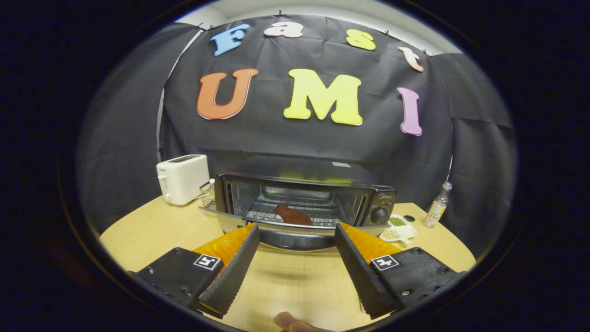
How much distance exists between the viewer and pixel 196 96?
0.530 meters

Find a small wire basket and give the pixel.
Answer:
(207, 193)

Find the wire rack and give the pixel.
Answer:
(322, 217)

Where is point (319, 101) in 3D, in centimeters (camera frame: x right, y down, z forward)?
(9.0, -34.2, 58.5)

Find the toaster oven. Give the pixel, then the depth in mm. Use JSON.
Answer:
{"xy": [306, 196], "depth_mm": 475}

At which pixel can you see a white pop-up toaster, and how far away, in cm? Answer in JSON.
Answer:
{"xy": [182, 179], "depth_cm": 38.1}

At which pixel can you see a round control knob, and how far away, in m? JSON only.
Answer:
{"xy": [380, 215], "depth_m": 0.232}

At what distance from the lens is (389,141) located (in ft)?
2.007

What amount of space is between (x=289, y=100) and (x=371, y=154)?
46.1cm

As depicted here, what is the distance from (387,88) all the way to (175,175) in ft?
3.351

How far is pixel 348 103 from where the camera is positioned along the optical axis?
586 mm

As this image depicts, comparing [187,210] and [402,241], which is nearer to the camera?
[402,241]

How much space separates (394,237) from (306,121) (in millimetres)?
594

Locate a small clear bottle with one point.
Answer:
(437, 204)

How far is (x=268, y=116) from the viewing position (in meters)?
0.592

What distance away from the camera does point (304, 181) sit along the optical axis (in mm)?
241

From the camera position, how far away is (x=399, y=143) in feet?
2.001

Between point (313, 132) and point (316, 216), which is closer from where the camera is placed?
point (316, 216)

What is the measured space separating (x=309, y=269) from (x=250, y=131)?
609mm

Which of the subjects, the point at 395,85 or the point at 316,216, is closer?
the point at 316,216

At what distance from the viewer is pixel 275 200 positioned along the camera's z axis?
0.452 m

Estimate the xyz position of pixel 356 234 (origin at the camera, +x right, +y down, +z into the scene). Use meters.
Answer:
(0.052, 0.068, 0.117)

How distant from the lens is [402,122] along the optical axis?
0.583 metres
